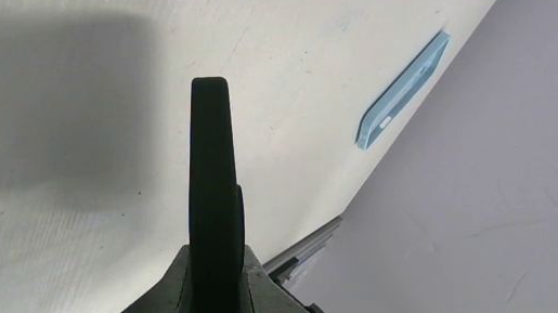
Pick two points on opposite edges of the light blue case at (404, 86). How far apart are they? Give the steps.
Real size ~ 15.3 cm
Endpoints: (356, 142), (449, 35)
Apparent size = sqrt((449 - 356)**2 + (142 - 35)**2) = 142 px
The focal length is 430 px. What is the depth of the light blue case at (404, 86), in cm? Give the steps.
Depth = focal length * real size / apparent size = 430 * 15.3 / 142 = 46.3 cm
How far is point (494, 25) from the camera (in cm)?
65.2
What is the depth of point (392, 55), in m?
0.391
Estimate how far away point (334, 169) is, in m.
0.514
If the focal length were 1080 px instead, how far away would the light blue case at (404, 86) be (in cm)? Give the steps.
Depth = focal length * real size / apparent size = 1080 * 15.3 / 142 = 116.4 cm
